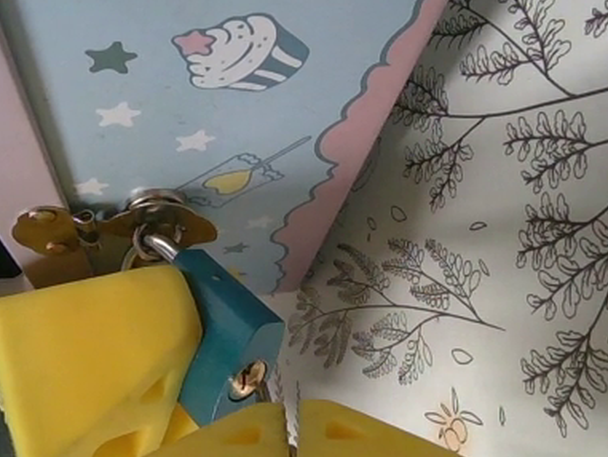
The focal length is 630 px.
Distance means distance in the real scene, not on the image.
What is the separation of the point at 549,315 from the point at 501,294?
12 mm

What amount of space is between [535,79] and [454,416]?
0.230ft

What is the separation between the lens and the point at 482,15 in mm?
118

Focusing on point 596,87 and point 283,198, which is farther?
point 283,198

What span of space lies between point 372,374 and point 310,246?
3.7 centimetres

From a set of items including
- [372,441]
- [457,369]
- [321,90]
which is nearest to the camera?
[372,441]

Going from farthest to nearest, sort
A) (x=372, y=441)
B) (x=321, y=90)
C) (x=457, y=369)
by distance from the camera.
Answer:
1. (x=457, y=369)
2. (x=321, y=90)
3. (x=372, y=441)

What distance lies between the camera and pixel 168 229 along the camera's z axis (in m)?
0.12

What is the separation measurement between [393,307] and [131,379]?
0.235 ft

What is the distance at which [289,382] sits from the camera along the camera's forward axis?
0.22 metres

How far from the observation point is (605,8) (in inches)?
3.65

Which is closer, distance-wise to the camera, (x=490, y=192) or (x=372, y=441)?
(x=372, y=441)

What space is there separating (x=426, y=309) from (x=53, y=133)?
0.285 ft

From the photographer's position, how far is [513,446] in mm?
117

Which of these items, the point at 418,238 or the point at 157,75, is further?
the point at 418,238

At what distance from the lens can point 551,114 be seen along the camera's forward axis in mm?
104

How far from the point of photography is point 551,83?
103mm

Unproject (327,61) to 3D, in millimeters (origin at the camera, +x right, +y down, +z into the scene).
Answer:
(4, -25, 94)

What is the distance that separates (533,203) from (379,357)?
0.07 meters

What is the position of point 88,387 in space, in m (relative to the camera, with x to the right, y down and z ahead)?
(-0.035, 0.026, 0.103)

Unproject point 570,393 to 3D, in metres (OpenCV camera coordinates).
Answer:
(0.043, 0.027, 0.104)

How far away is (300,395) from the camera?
212 mm

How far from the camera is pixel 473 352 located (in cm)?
12.6
